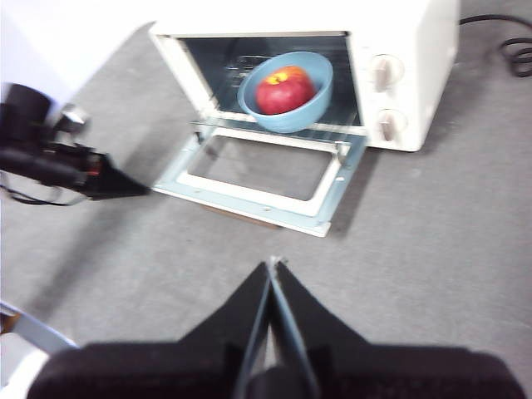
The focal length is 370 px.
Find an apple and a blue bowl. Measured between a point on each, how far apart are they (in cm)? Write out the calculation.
Apple: pixel (285, 89), depth: about 44.7 cm
Blue bowl: pixel (296, 120), depth: about 44.6 cm
Offset across the image: about 3.9 cm
Depth offset = 44.7 - 44.6 = 0.1 cm
Total distance = sqrt(offset across the image^2 + depth offset^2) = sqrt(3.9^2 + 0.1^2) = 3.9 cm
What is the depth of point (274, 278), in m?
0.11
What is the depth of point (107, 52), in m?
1.05
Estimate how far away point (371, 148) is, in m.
0.54
